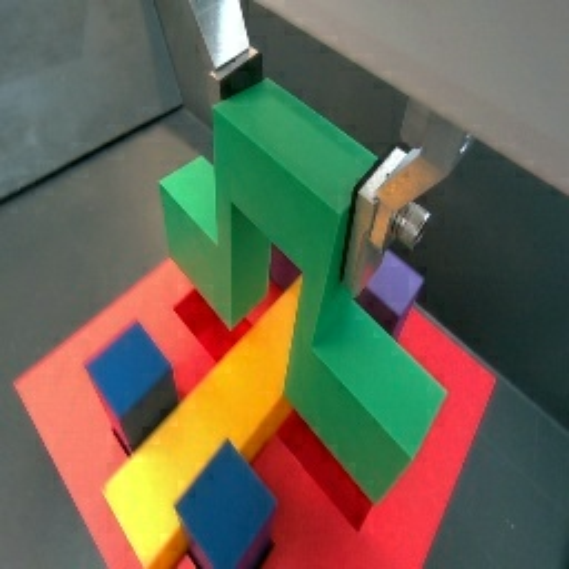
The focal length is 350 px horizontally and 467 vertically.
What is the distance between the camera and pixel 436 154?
0.295 ft

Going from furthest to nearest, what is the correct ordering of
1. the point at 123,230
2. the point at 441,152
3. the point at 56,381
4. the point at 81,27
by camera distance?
the point at 81,27, the point at 123,230, the point at 56,381, the point at 441,152

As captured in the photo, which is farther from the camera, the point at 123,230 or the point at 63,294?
the point at 123,230

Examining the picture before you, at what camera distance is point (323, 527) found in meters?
0.19

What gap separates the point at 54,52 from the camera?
1.308ft

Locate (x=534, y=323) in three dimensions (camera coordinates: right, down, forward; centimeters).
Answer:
(21.1, 2.4, 28.2)

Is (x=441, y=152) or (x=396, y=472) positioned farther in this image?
(x=396, y=472)

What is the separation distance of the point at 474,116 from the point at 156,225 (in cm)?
35.0

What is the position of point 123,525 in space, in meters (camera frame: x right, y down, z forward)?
(-0.072, 0.084, 0.159)

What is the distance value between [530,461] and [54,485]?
358 millimetres

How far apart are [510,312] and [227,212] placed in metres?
0.26

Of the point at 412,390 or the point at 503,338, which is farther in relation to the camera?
the point at 503,338

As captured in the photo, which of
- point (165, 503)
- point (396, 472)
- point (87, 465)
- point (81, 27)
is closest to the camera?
point (396, 472)

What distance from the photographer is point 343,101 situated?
0.34 m

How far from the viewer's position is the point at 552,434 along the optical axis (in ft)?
0.94

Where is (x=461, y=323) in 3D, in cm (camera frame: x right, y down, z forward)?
(17.1, 2.8, 32.2)

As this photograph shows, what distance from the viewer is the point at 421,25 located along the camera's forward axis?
0.06 metres

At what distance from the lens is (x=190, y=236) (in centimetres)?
18.5

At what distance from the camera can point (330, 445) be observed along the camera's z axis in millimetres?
166

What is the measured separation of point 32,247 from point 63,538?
21.8cm

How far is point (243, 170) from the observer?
132 mm

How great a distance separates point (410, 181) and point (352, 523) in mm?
172

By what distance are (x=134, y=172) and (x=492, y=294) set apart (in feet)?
1.27
